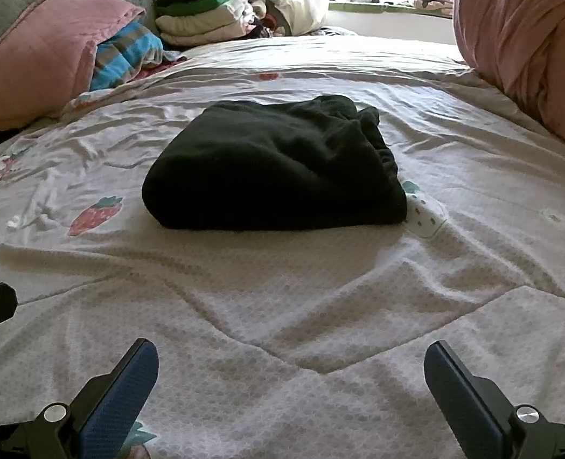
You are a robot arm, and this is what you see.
Q: Is pixel (502, 327) or pixel (169, 153) the nearer one?
A: pixel (502, 327)
Q: Is pixel (508, 16) or pixel (506, 382) the nearer one?
A: pixel (506, 382)
Q: Is pixel (154, 308) or pixel (467, 104) the nearer one?
A: pixel (154, 308)
Q: What's the distance to pixel (329, 24) from the camera position, in millimeters? Number only.
A: 2391
Q: need distance pixel (154, 308) to pixel (329, 24)
In millimeters, please. Number only.
A: 2874
